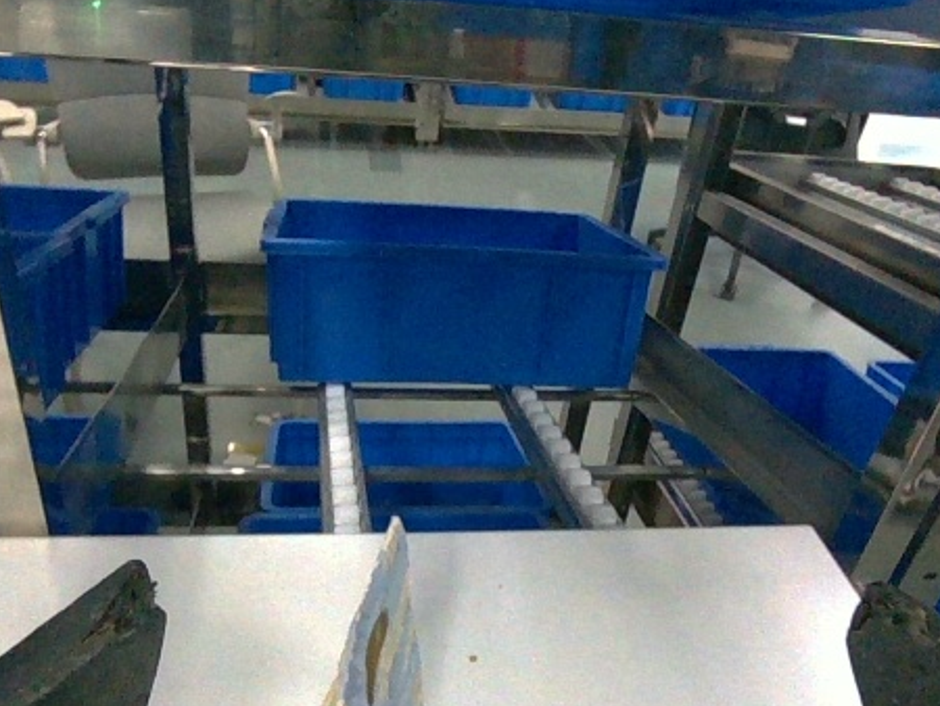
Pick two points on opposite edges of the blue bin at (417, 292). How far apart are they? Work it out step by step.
True size ≈ 45.1 cm
Edges: (271, 290), (647, 297)
Size in the image = √((647 − 271)² + (297 − 290)²) = 376 px
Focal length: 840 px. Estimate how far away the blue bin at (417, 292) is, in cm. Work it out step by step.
Depth = focal length × true size ÷ size in the image = 840 × 45.1 ÷ 376 = 100.8 cm
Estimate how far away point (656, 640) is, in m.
0.530
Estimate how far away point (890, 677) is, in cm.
9.5
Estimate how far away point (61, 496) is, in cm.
57.9
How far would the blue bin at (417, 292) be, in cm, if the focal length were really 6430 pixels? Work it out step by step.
Depth = focal length × true size ÷ size in the image = 6430 × 45.1 ÷ 376 = 771.3 cm
